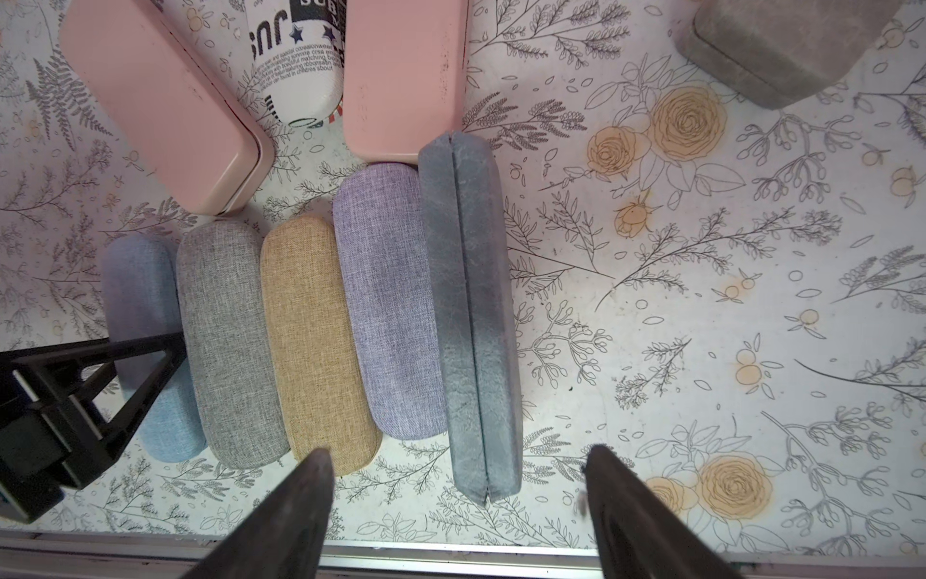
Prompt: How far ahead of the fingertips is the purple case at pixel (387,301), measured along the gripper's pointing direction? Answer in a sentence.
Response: Looking down the gripper's axis, the fingertips are behind the purple case at pixel (387,301) by 10.3 centimetres.

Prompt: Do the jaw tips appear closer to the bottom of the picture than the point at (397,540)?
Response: No.

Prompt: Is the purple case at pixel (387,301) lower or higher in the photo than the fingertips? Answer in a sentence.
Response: The purple case at pixel (387,301) is higher in the photo.

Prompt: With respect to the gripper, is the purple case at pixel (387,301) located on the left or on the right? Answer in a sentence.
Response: Measured against the claw, the purple case at pixel (387,301) lies left.

